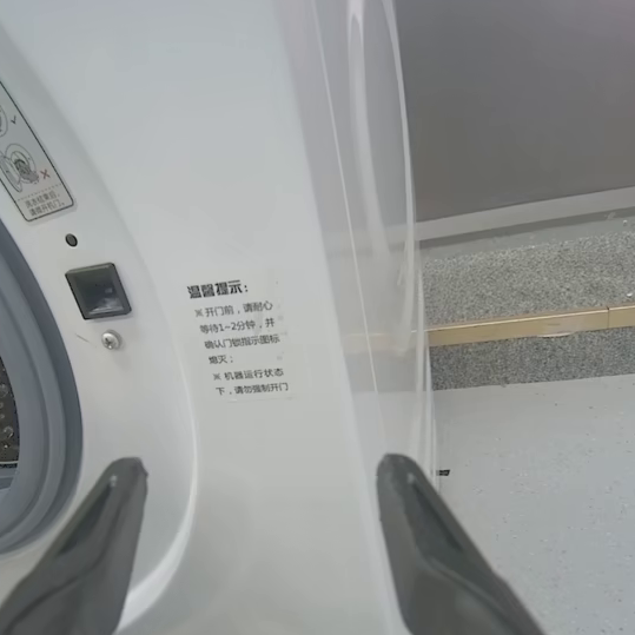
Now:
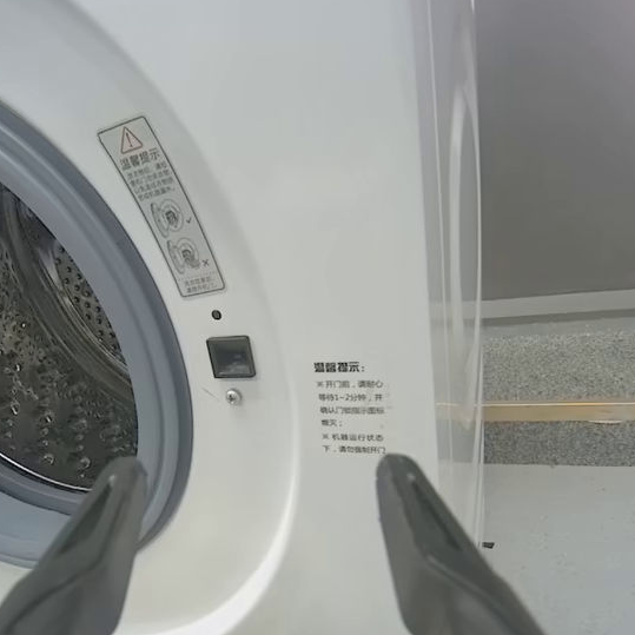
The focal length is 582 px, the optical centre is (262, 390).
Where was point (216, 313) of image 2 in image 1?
[70, 238]
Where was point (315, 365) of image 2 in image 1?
[189, 290]
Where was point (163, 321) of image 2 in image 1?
[10, 253]
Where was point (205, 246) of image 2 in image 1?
[40, 153]
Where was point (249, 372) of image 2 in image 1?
[122, 308]
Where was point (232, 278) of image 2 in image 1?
[80, 191]
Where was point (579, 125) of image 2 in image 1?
[512, 23]
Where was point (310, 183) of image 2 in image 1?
[142, 46]
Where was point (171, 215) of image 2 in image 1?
out of view
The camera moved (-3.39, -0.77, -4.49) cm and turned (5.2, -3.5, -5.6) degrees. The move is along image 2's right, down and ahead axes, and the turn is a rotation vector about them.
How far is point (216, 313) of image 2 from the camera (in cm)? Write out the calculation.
Same point in image 1: (70, 238)
Lens distortion: small
With the camera's turn undone = (70, 238) rotated by (-5.2, 3.5, 5.6) degrees = (125, 280)
Disparity in x = 125 - 216 = -91 px
Pixels from centre = 125 - 262 = -137 px
Depth = (focal length * move right - pixels from centre * move ahead) / disparity = (582 * (-3.39) - (-137) * (-4.49)) / (-91) = (-1972.98 - 615.13) / (-91) = -2588.11 / (-91) = 28.4 cm
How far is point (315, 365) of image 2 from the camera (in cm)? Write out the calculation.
Same point in image 1: (189, 290)
Lens distortion: small
With the camera's turn undone = (189, 290) rotated by (-5.2, 3.5, 5.6) degrees = (233, 339)
Disparity in x = 233 - 315 = -82 px
Pixels from centre = 233 - 262 = -29 px
Depth = (focal length * move right - pixels from centre * move ahead) / disparity = (582 * (-3.39) - (-29) * (-4.49)) / (-82) = (-1972.98 - 130.21) / (-82) = -2103.19 / (-82) = 25.6 cm
